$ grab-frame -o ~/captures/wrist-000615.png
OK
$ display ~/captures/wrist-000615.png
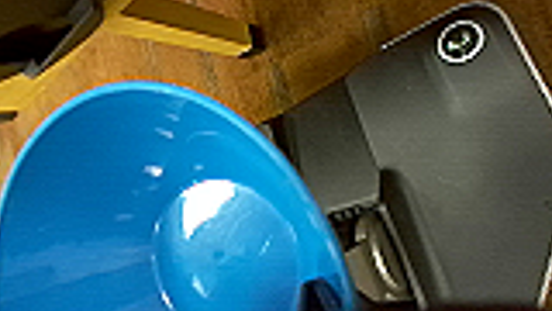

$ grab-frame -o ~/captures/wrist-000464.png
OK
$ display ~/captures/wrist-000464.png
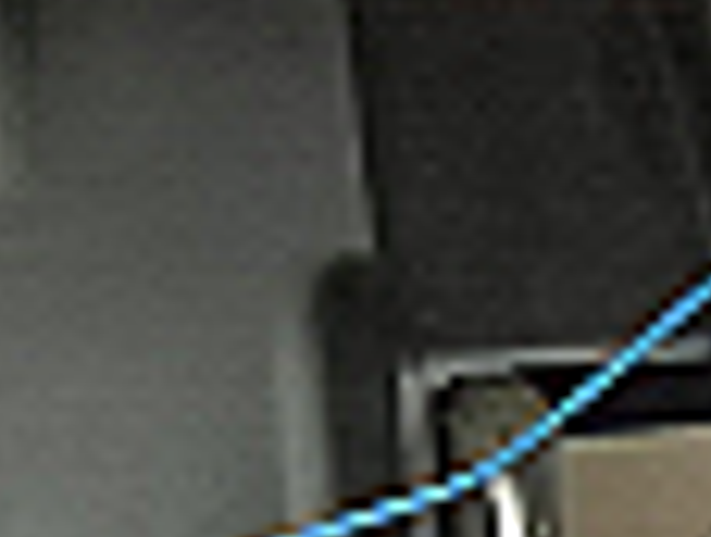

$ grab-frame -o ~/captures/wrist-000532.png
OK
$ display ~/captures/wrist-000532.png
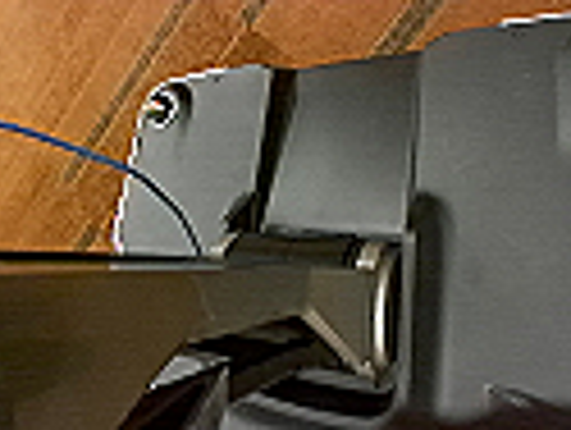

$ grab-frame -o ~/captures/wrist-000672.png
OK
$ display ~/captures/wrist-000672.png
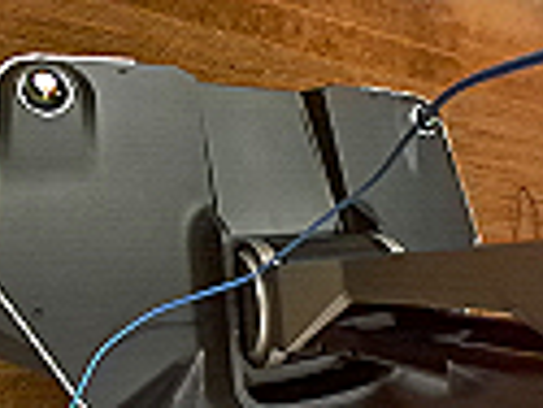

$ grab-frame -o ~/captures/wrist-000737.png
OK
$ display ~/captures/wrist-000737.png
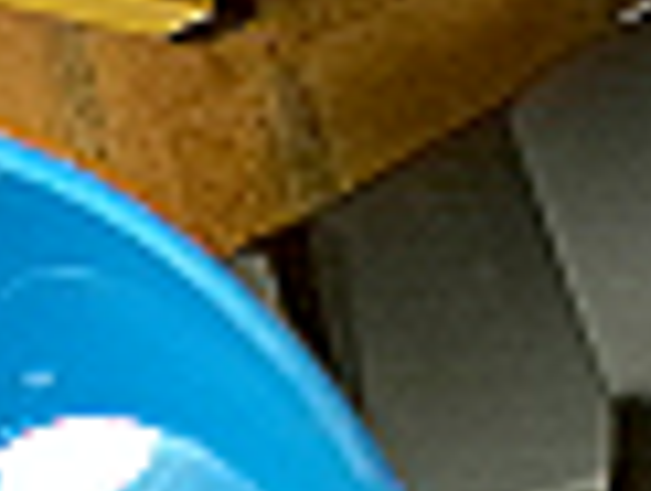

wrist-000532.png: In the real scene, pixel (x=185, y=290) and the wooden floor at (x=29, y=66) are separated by 131.8 centimetres, point to point.
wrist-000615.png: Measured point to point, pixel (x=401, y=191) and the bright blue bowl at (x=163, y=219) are 37.5 centimetres apart.
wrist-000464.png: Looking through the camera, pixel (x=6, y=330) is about 42.6 centimetres away.
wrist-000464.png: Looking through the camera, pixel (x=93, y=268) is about 43.7 centimetres away.
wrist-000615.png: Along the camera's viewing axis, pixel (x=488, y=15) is 39.6 centimetres out.
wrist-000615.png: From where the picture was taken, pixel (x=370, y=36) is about 76.6 centimetres away.
